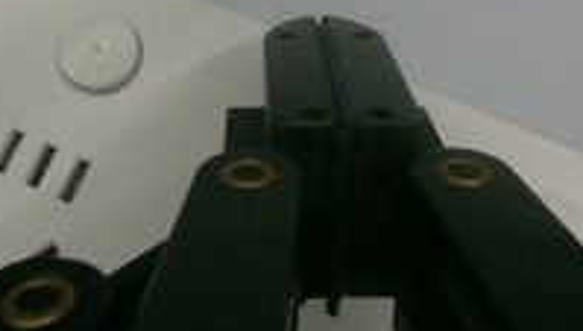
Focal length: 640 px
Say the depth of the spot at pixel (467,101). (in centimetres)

Depth: 15 cm.

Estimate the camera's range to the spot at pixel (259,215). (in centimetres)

It's 7 cm away.

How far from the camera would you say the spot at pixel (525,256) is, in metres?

Maybe 0.07 m.

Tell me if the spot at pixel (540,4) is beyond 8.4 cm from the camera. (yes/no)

yes

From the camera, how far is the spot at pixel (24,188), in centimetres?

11 cm, roughly.

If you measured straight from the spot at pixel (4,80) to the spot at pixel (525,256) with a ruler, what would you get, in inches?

roughly 4 in

